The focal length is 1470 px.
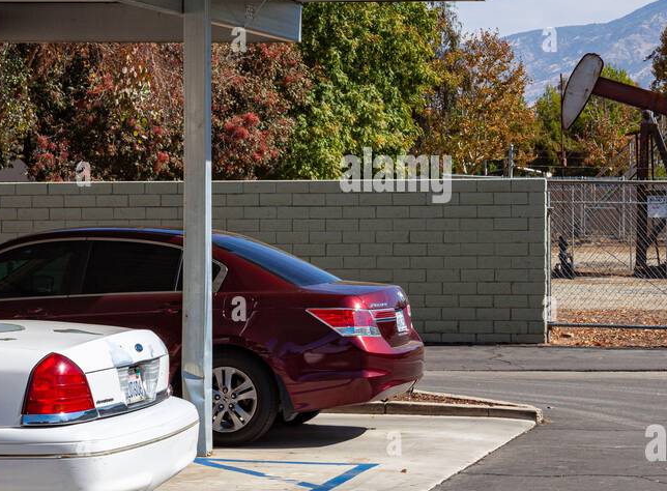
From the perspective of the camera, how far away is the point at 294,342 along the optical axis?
1155 cm

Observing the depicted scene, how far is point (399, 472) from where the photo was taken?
35.1 ft

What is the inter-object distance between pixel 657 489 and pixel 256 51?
23.7 metres

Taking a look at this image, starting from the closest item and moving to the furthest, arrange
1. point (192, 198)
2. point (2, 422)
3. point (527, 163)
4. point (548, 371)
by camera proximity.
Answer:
point (2, 422), point (192, 198), point (548, 371), point (527, 163)

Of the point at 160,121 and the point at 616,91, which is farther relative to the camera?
the point at 616,91

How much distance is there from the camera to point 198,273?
11.4m

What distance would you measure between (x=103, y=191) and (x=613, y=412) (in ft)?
29.7

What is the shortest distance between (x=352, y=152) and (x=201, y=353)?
88.8 feet

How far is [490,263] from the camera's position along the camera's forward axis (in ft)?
65.2

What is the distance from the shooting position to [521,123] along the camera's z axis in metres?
61.7

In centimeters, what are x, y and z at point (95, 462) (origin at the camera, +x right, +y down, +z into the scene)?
(-115, 105, 720)

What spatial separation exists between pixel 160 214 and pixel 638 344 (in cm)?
682

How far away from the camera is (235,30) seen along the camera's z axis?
1290 cm

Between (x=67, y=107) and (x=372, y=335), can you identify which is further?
(x=67, y=107)

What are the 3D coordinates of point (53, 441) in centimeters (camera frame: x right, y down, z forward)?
(-134, 94, 710)

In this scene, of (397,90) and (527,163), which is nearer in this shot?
(397,90)

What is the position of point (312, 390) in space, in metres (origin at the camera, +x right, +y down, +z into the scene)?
(-0.16, 1.13, 11.52)

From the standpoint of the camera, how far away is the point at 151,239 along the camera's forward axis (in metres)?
12.2

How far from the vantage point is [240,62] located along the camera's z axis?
3198cm

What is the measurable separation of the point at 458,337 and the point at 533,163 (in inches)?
2336

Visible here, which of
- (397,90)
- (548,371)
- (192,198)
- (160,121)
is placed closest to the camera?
(192,198)

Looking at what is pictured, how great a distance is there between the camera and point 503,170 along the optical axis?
62923mm

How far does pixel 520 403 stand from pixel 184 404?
648 centimetres
